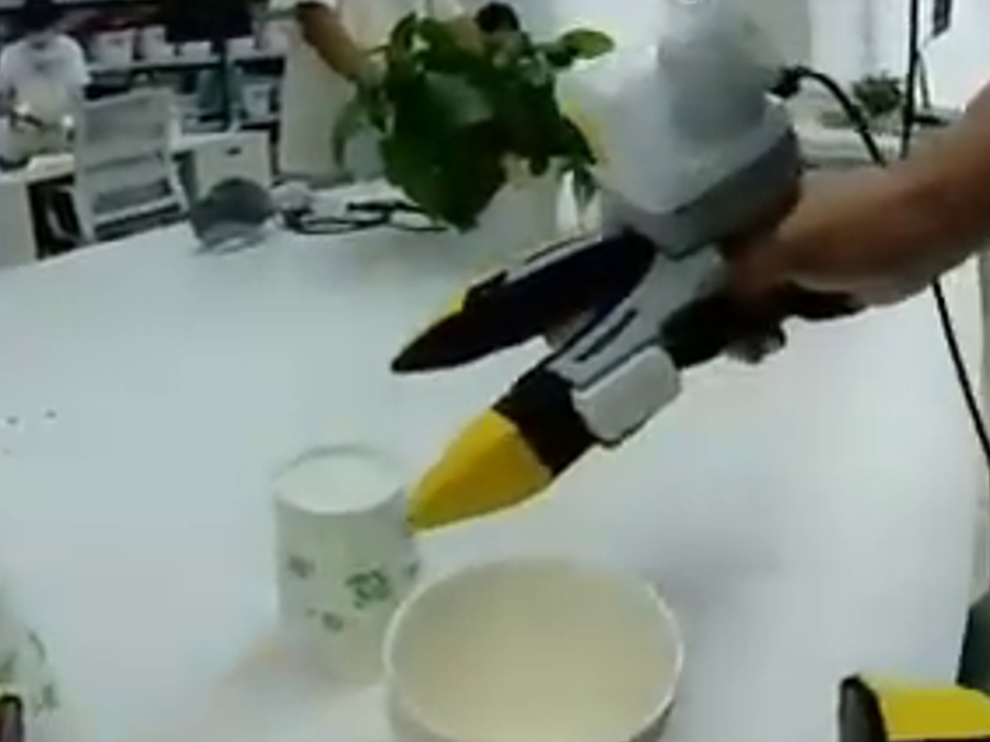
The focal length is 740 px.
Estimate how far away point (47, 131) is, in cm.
349.8
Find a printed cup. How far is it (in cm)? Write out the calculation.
Position in the image: (344, 554)
Endpoints: (278, 561), (421, 561)
Span in pixels = 421 - 278 = 143 px
Actual span ~ 5.7 cm
Distance = focal length * actual span / span in pixels = 740 * 5.7 / 143 = 29.5 cm
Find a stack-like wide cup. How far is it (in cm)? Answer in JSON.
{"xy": [533, 705], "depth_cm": 17.0}
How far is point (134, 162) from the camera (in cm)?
296.4
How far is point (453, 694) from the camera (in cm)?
17.4
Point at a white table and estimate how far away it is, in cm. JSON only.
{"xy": [127, 390], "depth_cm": 57.4}
